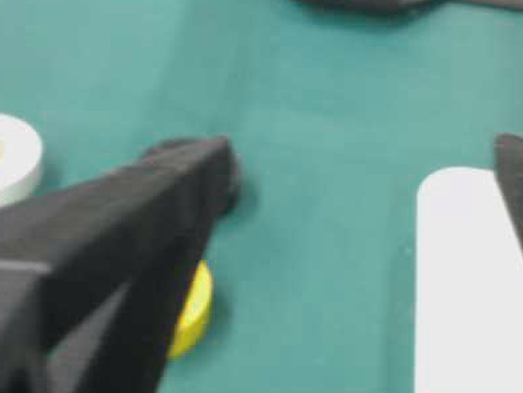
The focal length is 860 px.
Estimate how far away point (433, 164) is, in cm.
61.0
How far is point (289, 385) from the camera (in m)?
0.440
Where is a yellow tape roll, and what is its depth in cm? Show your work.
Pixel: (196, 316)
Opposite edges: (181, 354), (210, 275)
Apparent span = sqrt((210 - 181)**2 + (354 - 275)**2) = 84 px
Actual span ~ 4.2 cm
Distance from the camera = focal length * actual span / apparent span = 860 * 4.2 / 84 = 43.0 cm
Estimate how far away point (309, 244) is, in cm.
52.5
